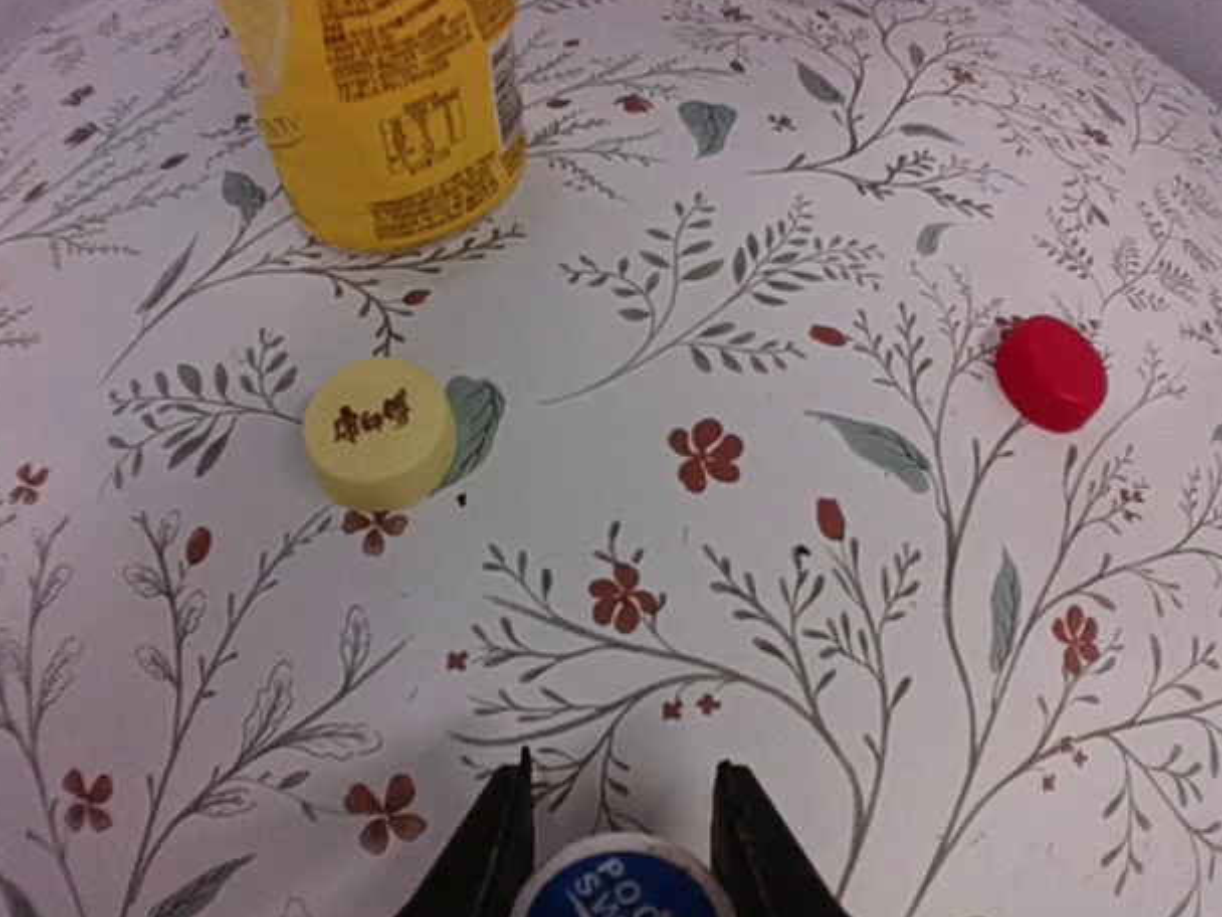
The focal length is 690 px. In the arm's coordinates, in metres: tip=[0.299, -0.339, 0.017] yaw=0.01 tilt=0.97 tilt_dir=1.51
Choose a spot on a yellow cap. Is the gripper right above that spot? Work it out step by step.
Yellow cap: at (378, 425)
Going straight down, the gripper lands at: (614, 796)
Offset right in the picture ≈ -0.046 m
Offset up in the picture ≈ 0.063 m
Picture right, in the arm's axes = (cos(yaw), sin(yaw)) = (cos(0.01), sin(0.01)) = (1.000, 0.010)
Picture up, in the arm's axes = (-sin(yaw), cos(yaw)) = (-0.010, 1.000)
Move = offset right × picture right + offset up × picture up = -0.046 × (1.000, 0.010) + 0.063 × (-0.010, 1.000) = (-0.047, 0.063) m
Goal = tip + move = (0.299, -0.339) + (-0.047, 0.063) = (0.252, -0.276) m
Length of the move = √((-0.047)² + 0.063²) = 0.079 m
Lined up (within 0.02 m)? 0.079 ≥ 0.02, so no
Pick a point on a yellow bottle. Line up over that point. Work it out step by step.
Yellow bottle: at (382, 85)
Going straight down, the gripper lands at: (614, 796)
Offset right in the picture ≈ -0.051 m
Offset up in the picture ≈ 0.118 m
Picture right, in the arm's axes = (cos(yaw), sin(yaw)) = (cos(0.01), sin(0.01)) = (1.000, 0.010)
Picture up, in the arm's axes = (-sin(yaw), cos(yaw)) = (-0.010, 1.000)
Move = offset right × picture right + offset up × picture up = -0.051 × (1.000, 0.010) + 0.118 × (-0.010, 1.000) = (-0.052, 0.117) m
Goal = tip + move = (0.299, -0.339) + (-0.052, 0.117) = (0.247, -0.222) m
Length of the move = √((-0.052)² + 0.117²) = 0.128 m
Lined up before the move (within 0.02 m)? 0.128 ≥ 0.02, so no
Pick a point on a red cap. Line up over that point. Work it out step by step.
Red cap: at (1054, 377)
Going straight down, the gripper lands at: (614, 796)
Offset right in the picture ≈ 0.110 m
Offset up in the picture ≈ 0.087 m
Picture right, in the arm's axes = (cos(yaw), sin(yaw)) = (cos(0.01), sin(0.01)) = (1.000, 0.010)
Picture up, in the arm's axes = (-sin(yaw), cos(yaw)) = (-0.010, 1.000)
Move = offset right × picture right + offset up × picture up = 0.110 × (1.000, 0.010) + 0.087 × (-0.010, 1.000) = (0.109, 0.088) m
Goal = tip + move = (0.299, -0.339) + (0.109, 0.088) = (0.408, -0.251) m
Length of the move = √(0.109² + 0.088²) = 0.140 m
Lined up before the move (within 0.02 m)? 0.140 ≥ 0.02, so no
